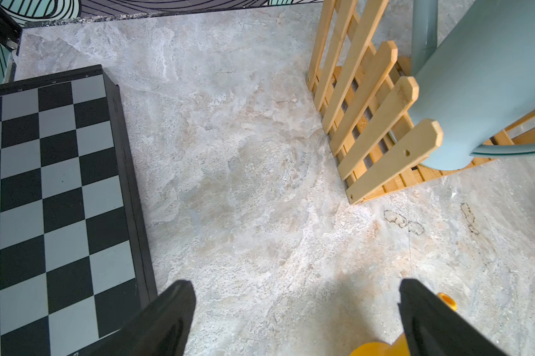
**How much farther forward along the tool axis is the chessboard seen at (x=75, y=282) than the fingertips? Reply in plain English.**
Along the tool axis, the chessboard seen at (x=75, y=282) sits beyond the tool tip by 7.2cm.

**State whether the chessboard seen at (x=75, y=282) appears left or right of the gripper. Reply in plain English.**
In this image, the chessboard seen at (x=75, y=282) sits on the gripper's left.

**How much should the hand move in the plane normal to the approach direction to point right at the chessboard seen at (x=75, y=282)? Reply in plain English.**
The sideways and vertical offset from the gripper's axis to the chessboard seen at (x=75, y=282) is 20.7cm left and 9.2cm down.

